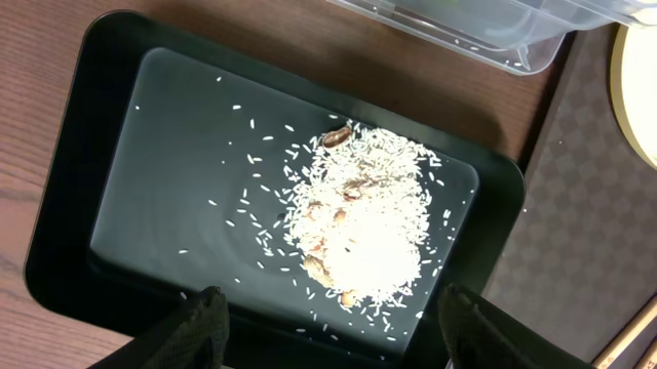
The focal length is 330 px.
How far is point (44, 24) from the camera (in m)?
0.22
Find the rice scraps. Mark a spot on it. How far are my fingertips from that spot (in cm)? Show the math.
Where the fingertips would meet: at (327, 303), depth ≈ 9.5 cm
Rice scraps: at (359, 231), depth ≈ 23.4 cm
Forward = object depth − fingertip depth = 23.4 − 9.5 = 13.9 cm
Right of the fingertips ≈ 2.1 cm
Down from the fingertips ≈ -0.2 cm
Distance = √(forward² + right² + down²) = √(13.9² + 2.1² + (-0.2)²) = 14.1 cm
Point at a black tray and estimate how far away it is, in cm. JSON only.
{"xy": [72, 154], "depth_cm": 19.7}
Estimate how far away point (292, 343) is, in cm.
24.7
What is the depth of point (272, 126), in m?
0.23
